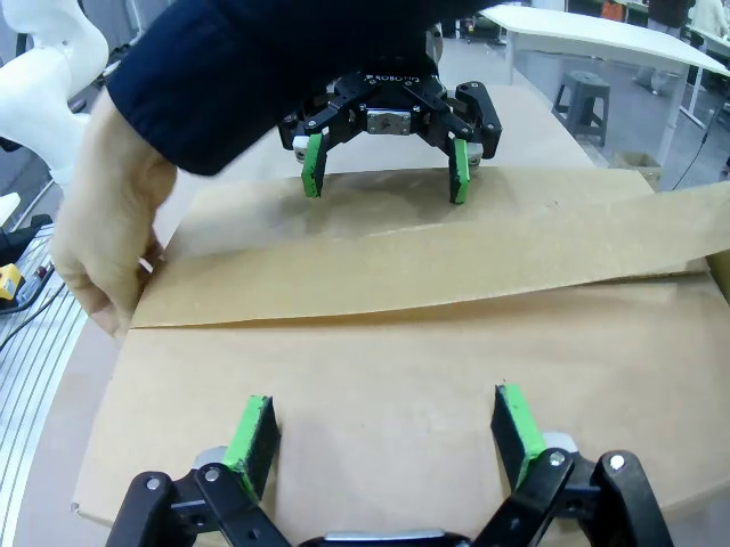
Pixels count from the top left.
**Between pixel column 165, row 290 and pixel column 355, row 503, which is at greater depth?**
Pixel column 165, row 290

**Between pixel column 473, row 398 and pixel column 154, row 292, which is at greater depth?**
Pixel column 154, row 292

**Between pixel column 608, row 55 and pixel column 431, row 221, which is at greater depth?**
Pixel column 608, row 55

